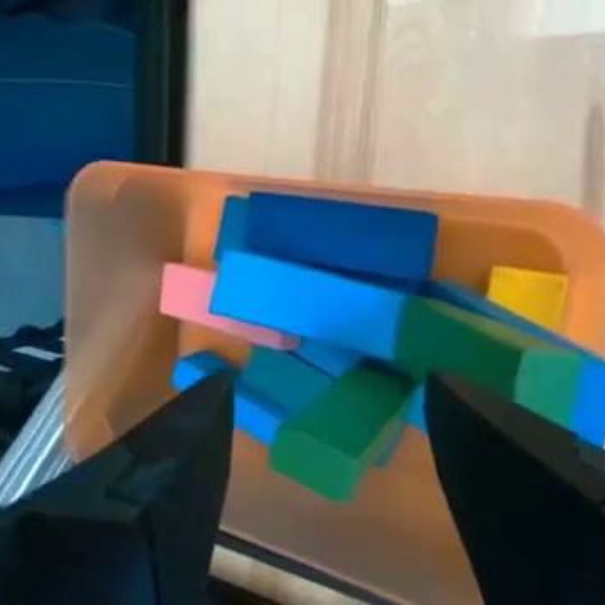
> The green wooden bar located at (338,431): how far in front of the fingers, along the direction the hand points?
3.4 cm.
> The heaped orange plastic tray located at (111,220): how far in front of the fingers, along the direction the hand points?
11.8 cm.
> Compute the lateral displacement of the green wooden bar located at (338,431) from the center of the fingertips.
0.4 cm to the right.
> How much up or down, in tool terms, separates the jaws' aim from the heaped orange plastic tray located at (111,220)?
1.0 cm up.
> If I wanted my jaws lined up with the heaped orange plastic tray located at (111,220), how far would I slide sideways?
8.0 cm to the left.
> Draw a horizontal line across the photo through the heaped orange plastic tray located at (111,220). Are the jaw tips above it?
No.
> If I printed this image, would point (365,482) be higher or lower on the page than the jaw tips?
Lower.
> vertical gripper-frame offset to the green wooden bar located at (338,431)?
3.1 cm down.
